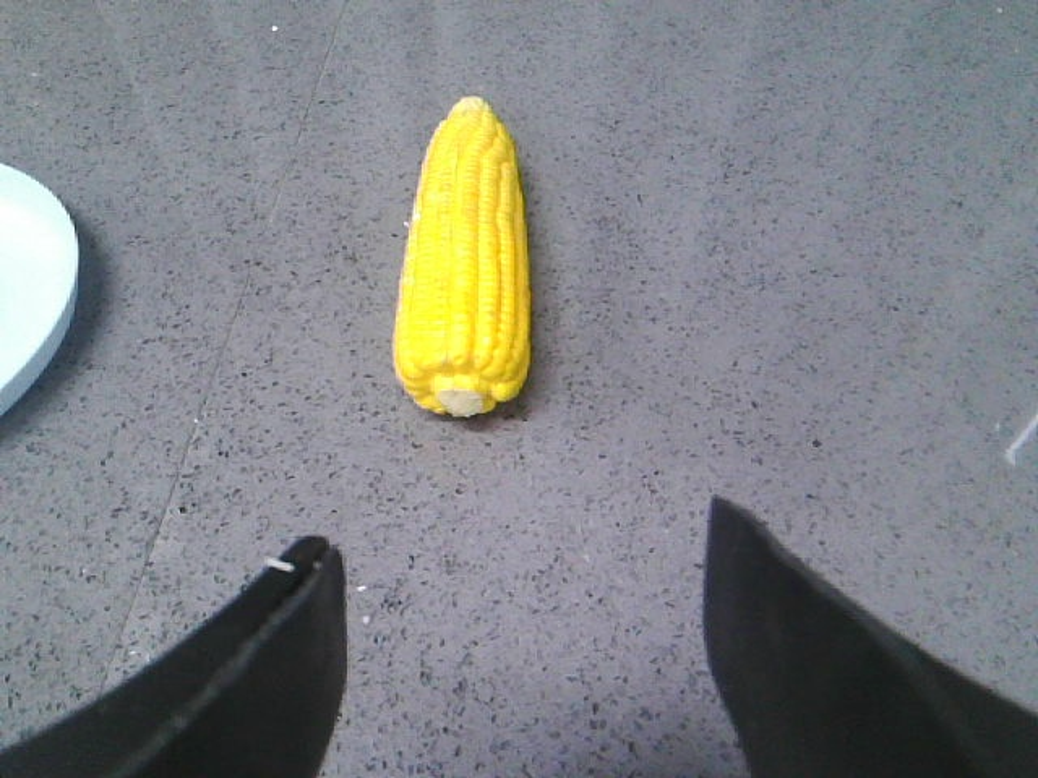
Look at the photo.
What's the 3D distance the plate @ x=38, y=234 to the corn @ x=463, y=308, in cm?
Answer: approximately 20.0 cm
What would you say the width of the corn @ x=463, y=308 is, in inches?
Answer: approximately 1.9 in
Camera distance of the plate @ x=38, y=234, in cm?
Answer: approximately 34.7 cm
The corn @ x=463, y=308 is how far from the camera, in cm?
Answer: approximately 28.5 cm
